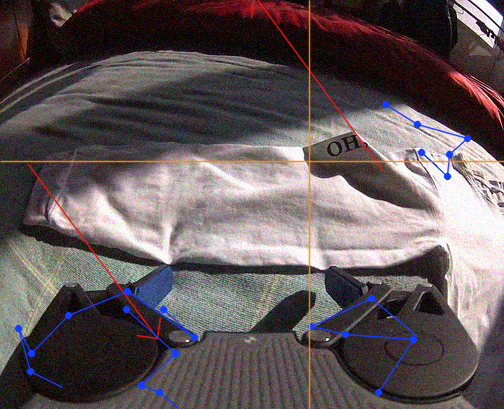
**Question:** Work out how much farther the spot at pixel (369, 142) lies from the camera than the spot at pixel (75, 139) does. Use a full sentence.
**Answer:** Subtracting the depth of the spot at pixel (75, 139) from that of the spot at pixel (369, 142) gives 2.1 inches.

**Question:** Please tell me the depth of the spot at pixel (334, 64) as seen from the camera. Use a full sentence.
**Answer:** The estimated depth of the spot at pixel (334, 64) from the camera is 16.9 inches.

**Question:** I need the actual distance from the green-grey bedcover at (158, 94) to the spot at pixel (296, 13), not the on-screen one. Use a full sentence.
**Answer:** The green-grey bedcover at (158, 94) and the spot at pixel (296, 13) sit about 17.8 inches from each other.

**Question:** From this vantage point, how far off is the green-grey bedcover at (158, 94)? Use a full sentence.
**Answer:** The depth of the green-grey bedcover at (158, 94) is 11.2 inches.

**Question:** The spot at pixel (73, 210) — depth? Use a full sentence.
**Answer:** The distance between the lens and the spot at pixel (73, 210) is 6.2 inches.

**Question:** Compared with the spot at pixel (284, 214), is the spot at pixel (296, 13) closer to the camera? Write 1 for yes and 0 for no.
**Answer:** 0

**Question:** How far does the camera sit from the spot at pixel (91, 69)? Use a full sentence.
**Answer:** The spot at pixel (91, 69) has a depth from the camera of 14.3 inches.

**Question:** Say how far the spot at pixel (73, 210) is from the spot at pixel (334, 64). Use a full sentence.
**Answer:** The estimated distance from the spot at pixel (334, 64) to the spot at pixel (73, 210) is 21.5 inches.

